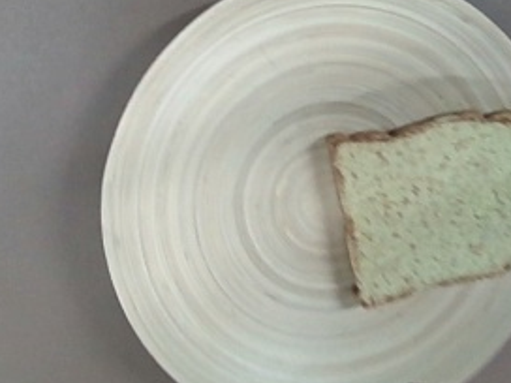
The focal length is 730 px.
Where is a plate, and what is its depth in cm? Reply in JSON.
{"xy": [215, 201], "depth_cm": 46.8}
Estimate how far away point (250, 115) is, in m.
0.46
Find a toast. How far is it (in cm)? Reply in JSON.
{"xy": [449, 205], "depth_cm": 47.4}
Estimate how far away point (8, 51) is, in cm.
44.8
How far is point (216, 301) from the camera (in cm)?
47.5
